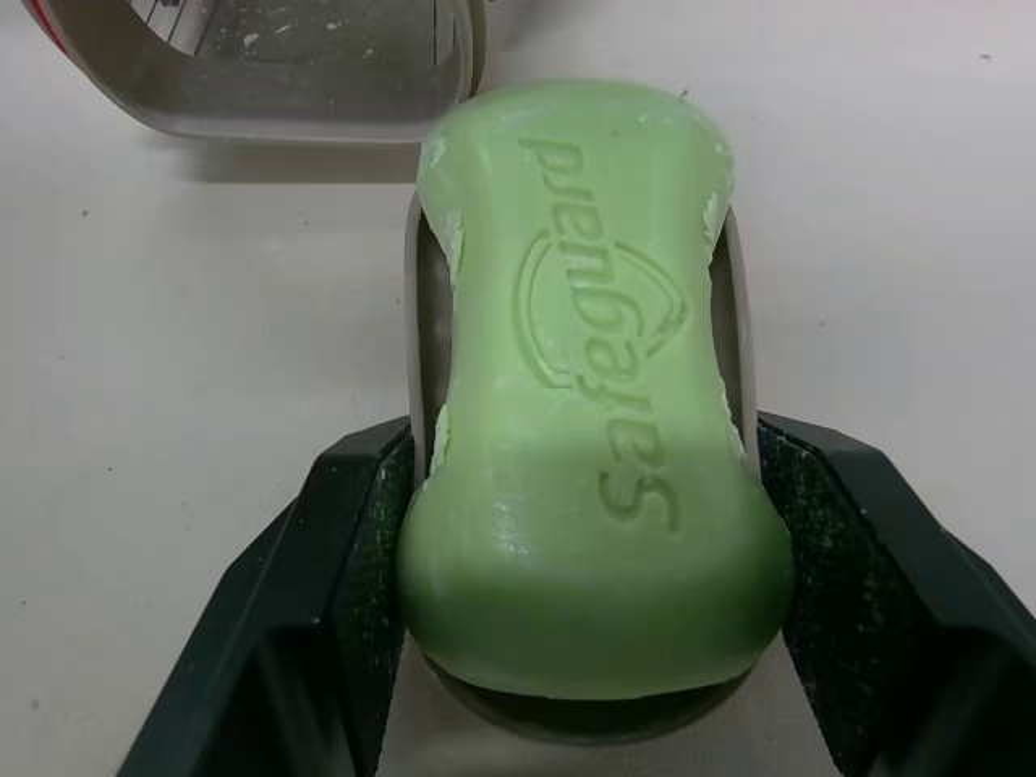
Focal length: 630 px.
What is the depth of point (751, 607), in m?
0.071
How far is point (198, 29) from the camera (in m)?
0.132
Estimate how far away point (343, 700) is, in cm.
6.3
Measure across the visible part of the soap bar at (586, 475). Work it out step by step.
Actual size: about 8.6 cm
Opposite edges: (551, 81), (607, 700)
Apparent size = sqrt((607 - 551)^2 + (700 - 81)^2) = 622 px
